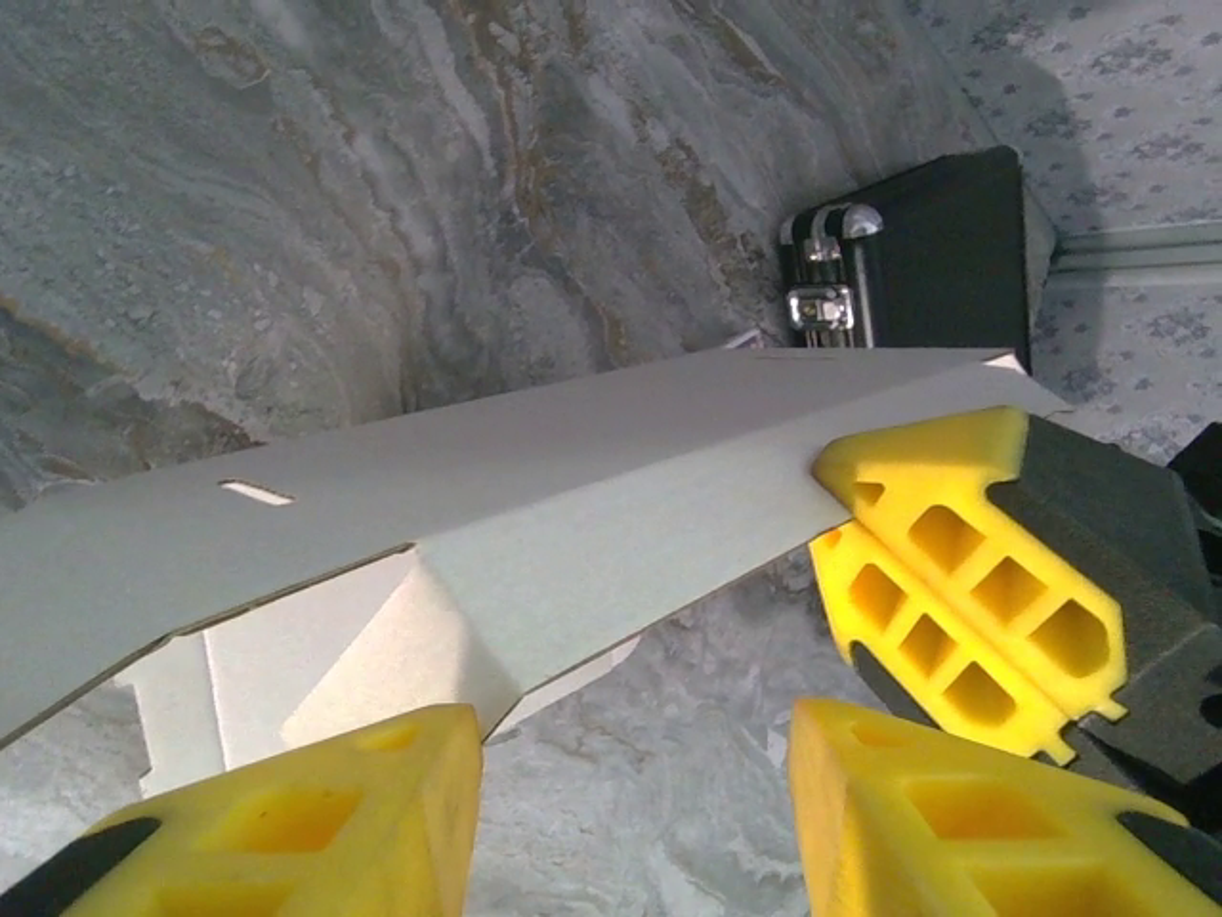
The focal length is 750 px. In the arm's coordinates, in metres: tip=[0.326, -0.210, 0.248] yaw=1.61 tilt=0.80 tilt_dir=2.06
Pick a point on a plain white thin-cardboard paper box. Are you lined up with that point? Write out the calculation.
Plain white thin-cardboard paper box: at (294, 593)
Going straight down, the gripper lands at: (545, 695)
Gap right in the picture ≈ -0.023 m
Gap up in the picture ≈ 0.011 m
Picture right, in the arm's axes = (cos(yaw), sin(yaw)) = (cos(1.61), sin(1.61)) = (-0.039, 0.999)
Picture up, in the arm's axes = (-sin(yaw), cos(yaw)) = (-0.999, -0.039)
Move = gap right * picture right + gap up * picture up = -0.023 * (-0.039, 0.999) + 0.011 * (-0.999, -0.039) = (-0.010, -0.023) m
New position = tip + move = (0.326, -0.210) + (-0.010, -0.023) = (0.316, -0.233) m
Distance to move = sqrt((-0.010)^2 + (-0.023)^2) = 0.025 m
Lined up (within 0.02 m)? 0.025 >= 0.02, so no
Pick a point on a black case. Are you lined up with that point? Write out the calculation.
Black case: at (913, 258)
Going straight down, the gripper lands at: (545, 695)
Gap right in the picture ≈ 0.363 m
Gap up in the picture ≈ 0.106 m
Picture right, in the arm's axes = (cos(yaw), sin(yaw)) = (cos(1.61), sin(1.61)) = (-0.039, 0.999)
Picture up, in the arm's axes = (-sin(yaw), cos(yaw)) = (-0.999, -0.039)
Move = gap right * picture right + gap up * picture up = 0.363 * (-0.039, 0.999) + 0.106 * (-0.999, -0.039) = (-0.120, 0.359) m
New position = tip + move = (0.326, -0.210) + (-0.120, 0.359) = (0.206, 0.149) m
Distance to move = sqrt((-0.120)^2 + 0.359^2) = 0.379 m
Lined up (within 0.02 m)? 0.379 >= 0.02, so no
